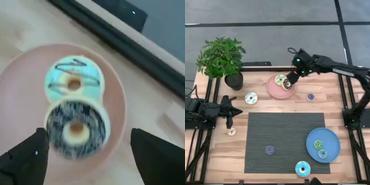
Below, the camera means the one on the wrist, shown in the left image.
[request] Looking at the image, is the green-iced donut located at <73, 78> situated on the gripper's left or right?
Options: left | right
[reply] left
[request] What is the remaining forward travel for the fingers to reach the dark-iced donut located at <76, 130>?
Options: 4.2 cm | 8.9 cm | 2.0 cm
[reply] 8.9 cm
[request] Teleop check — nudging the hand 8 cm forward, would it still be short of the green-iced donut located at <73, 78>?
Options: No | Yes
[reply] Yes
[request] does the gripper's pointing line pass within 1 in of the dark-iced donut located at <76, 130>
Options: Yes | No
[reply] No
